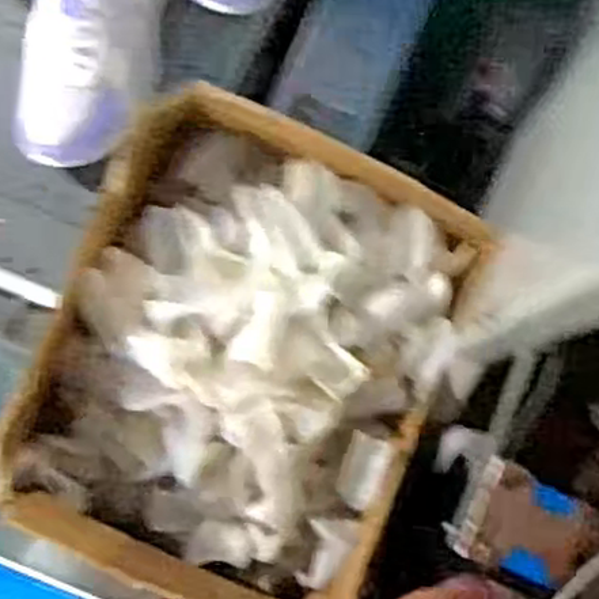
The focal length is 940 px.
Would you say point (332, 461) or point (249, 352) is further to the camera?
point (332, 461)

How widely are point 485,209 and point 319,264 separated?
314 millimetres

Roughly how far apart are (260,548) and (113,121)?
0.37m

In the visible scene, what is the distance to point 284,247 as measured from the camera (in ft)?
2.10

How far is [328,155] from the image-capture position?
0.67 meters

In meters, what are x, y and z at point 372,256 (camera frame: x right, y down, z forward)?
(0.053, -0.031, 0.682)

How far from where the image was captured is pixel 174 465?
633 mm

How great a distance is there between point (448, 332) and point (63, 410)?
273 millimetres

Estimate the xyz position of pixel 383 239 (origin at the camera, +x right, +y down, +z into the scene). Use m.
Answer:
(0.061, -0.043, 0.684)

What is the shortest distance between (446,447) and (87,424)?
252 mm

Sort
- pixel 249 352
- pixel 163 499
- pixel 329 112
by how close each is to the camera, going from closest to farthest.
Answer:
pixel 249 352 < pixel 163 499 < pixel 329 112

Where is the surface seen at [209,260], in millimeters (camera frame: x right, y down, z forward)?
(-60, -26, 633)

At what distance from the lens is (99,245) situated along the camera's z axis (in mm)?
635

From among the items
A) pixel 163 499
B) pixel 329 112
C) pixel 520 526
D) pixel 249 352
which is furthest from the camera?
pixel 329 112

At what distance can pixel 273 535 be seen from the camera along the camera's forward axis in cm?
65.3

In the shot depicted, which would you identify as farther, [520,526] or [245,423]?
[245,423]

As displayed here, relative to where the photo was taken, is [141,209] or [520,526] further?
[141,209]

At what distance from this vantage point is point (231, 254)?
2.084 ft

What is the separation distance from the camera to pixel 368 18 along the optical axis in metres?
0.79

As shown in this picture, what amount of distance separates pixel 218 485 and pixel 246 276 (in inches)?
5.60

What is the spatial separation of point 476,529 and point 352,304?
0.20 metres

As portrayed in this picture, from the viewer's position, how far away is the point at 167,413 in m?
0.64

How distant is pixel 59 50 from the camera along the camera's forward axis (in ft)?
2.48
